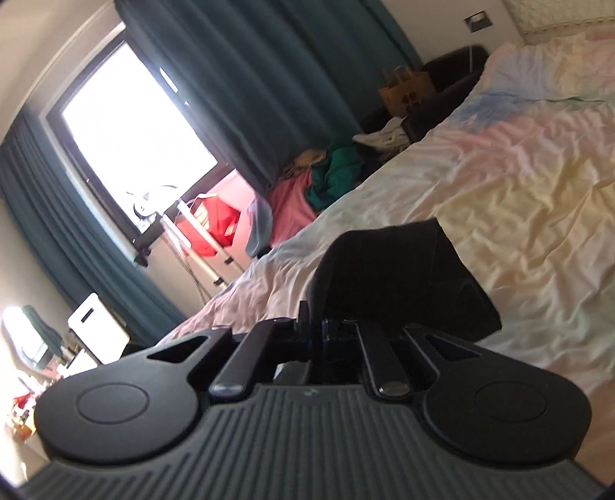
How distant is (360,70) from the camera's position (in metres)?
1.549

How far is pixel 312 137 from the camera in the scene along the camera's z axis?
164.0 cm

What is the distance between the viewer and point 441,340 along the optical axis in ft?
0.259

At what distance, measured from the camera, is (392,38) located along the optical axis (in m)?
1.524

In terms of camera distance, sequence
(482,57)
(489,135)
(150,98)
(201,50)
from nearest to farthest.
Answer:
(489,135), (482,57), (201,50), (150,98)

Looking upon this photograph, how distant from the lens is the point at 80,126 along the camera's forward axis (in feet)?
4.887

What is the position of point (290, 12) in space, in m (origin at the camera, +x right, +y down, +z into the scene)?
(-0.147, -1.401, 1.355)

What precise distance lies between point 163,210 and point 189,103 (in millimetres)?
646

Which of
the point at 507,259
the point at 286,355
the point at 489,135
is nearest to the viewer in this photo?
the point at 286,355

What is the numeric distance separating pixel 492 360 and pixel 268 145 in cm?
162.1

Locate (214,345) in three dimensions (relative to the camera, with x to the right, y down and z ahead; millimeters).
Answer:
(-29, 31, 77)

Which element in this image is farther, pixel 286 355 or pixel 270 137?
pixel 270 137

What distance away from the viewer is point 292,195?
1413 millimetres

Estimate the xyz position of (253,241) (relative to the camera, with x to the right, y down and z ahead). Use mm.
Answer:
(-312, 5, 1457)

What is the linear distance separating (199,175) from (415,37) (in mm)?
1723

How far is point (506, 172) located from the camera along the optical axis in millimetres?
425

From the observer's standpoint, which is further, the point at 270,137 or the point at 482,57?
the point at 270,137

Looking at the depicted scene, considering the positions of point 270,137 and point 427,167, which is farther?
point 270,137

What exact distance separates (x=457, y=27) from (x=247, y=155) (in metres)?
1.378

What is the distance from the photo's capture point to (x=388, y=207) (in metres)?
0.586

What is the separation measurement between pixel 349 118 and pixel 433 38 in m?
0.768

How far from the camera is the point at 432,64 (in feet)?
4.530

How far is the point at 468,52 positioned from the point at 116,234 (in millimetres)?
2463
